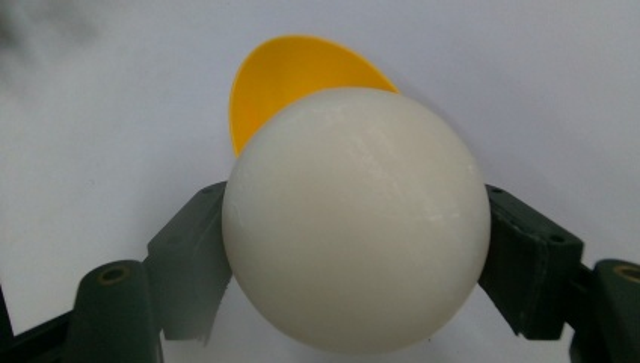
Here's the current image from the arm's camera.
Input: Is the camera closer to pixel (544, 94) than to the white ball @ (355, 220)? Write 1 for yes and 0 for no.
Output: 0
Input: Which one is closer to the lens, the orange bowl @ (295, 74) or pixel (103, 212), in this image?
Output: orange bowl @ (295, 74)
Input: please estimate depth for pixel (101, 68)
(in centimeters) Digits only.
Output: 24.1
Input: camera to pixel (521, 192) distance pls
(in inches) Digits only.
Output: 6.7
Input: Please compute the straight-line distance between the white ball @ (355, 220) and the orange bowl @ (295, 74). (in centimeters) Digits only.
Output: 12.5
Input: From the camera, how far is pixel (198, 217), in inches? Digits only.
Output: 3.1
